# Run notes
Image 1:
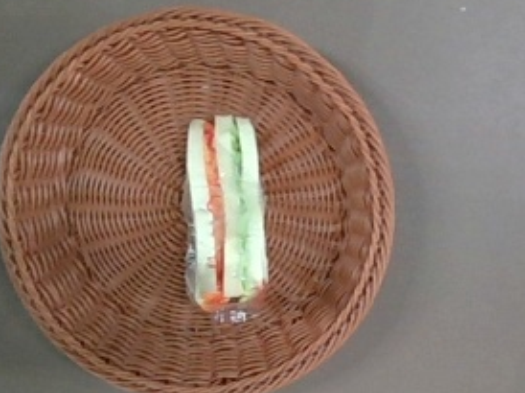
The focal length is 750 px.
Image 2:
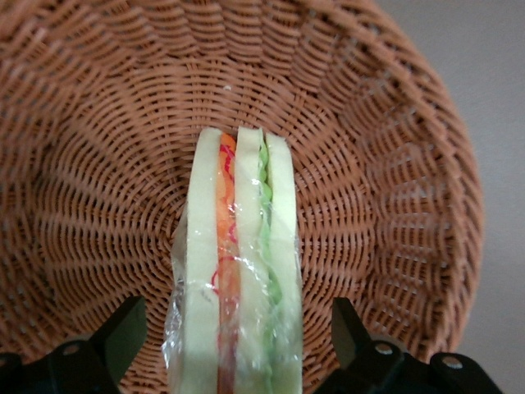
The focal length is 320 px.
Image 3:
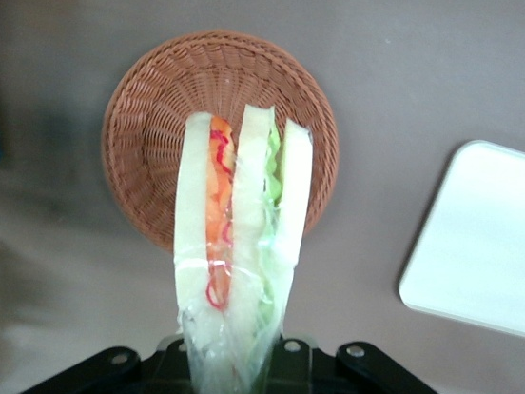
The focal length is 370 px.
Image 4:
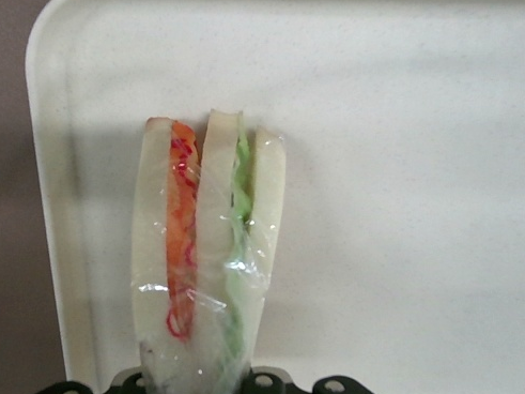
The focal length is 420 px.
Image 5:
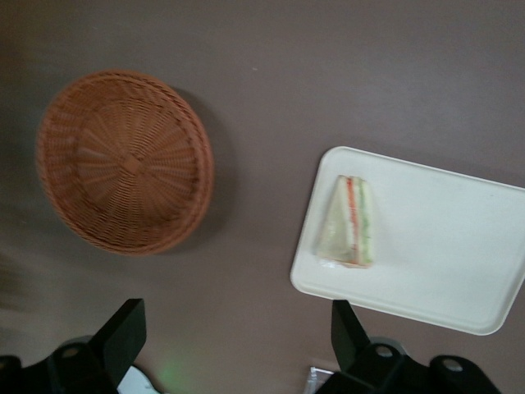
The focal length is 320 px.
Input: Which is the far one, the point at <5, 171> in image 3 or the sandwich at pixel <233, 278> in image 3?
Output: the point at <5, 171> in image 3
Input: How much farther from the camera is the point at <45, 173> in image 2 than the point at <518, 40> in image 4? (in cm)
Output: 3.0 cm
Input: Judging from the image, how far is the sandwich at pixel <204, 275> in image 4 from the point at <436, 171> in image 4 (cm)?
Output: 11.2 cm
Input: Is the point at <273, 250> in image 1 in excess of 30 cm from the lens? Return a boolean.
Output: true
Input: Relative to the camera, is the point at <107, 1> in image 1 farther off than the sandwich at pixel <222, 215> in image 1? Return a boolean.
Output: true
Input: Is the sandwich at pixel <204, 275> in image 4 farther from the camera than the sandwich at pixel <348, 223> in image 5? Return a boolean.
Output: false
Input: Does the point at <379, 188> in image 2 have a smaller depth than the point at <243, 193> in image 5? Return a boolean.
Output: true
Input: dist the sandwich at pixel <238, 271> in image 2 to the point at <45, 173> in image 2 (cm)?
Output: 14.8 cm
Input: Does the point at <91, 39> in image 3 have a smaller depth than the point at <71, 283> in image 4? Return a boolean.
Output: false
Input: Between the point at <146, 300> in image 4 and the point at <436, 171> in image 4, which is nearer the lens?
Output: the point at <146, 300> in image 4
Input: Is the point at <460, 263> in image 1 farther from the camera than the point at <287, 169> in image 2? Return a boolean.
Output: true
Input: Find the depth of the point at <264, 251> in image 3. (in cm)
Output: 12.3 cm
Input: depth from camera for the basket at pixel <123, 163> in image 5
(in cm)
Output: 54.5 cm
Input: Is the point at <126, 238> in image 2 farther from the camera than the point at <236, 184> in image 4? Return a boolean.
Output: true
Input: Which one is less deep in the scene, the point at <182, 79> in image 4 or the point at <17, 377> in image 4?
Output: the point at <182, 79> in image 4
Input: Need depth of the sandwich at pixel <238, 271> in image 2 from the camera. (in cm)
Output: 12.8 cm
